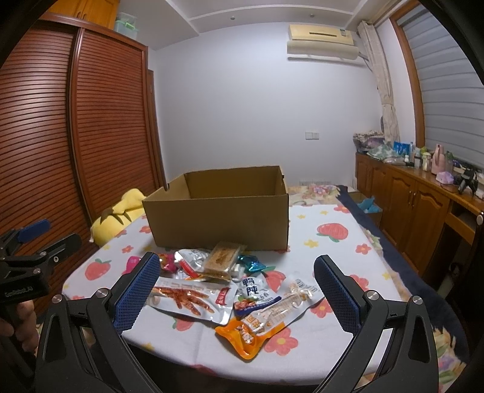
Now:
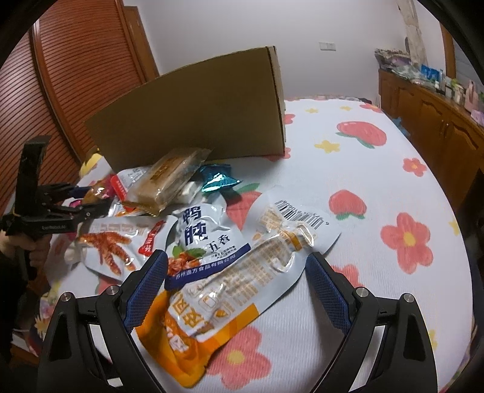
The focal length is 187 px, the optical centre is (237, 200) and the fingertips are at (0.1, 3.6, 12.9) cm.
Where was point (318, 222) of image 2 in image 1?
[314, 290]
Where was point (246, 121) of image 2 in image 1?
[269, 231]
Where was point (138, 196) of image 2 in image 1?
[209, 270]
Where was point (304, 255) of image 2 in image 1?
[306, 302]
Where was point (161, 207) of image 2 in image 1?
[230, 277]
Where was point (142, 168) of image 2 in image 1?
[198, 250]
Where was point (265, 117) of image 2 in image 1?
[280, 230]
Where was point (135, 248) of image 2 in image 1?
[212, 301]
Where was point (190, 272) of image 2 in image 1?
[252, 307]
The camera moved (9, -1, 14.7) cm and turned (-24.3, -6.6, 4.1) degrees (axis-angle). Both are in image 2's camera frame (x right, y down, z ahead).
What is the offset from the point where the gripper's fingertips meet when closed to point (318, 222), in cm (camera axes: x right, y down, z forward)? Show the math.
Match in image 1: (314, 290)
Lens distortion: too large to triangulate
Depth ~ 12.5 cm
Right of the camera ~ 5.9 cm
Down from the camera ~ 1.6 cm
Offset = (right, down, depth) - fingertips = (5.9, 1.6, 12.5) - (0.1, 3.6, 12.9) = (5.8, -2.0, -0.4) cm
Between the fingers? no
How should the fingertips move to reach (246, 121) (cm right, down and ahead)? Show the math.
Match in image 1: (269, 231)
Lens distortion: small
With the camera's turn undone = (269, 231) rotated by (24.3, 6.6, -4.1) degrees = (292, 147)
Disparity in x = 292 - 246 = 46 px
Pixels from centre = 292 - 237 = 55 px
Depth = (focal length * move right - pixels from centre * move ahead) / disparity = (187 * 9 - 55 * 14.7) / 46 = (1683 - 808.5) / 46 = 874.5 / 46 = 19.0 cm
Right of the camera ~ 1.1 cm
Down from the camera ~ -8.6 cm
Offset = (right, down, depth) - fingertips = (1.1, -8.6, 19.0) - (0.1, 3.6, 12.9) = (1.0, -12.2, 6.1) cm
Between the fingers? no
